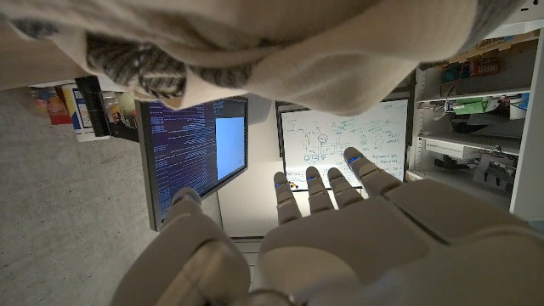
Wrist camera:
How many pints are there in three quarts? There are six pints in three quarts.
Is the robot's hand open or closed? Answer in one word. Open
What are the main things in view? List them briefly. robot hand, monitor, whiteboard, shelves, pale cloth
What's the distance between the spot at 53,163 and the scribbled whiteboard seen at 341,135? Just about 193.3 cm.
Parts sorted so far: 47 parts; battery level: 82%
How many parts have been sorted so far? 47 parts
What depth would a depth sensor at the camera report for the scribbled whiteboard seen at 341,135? Around 183.0 cm.
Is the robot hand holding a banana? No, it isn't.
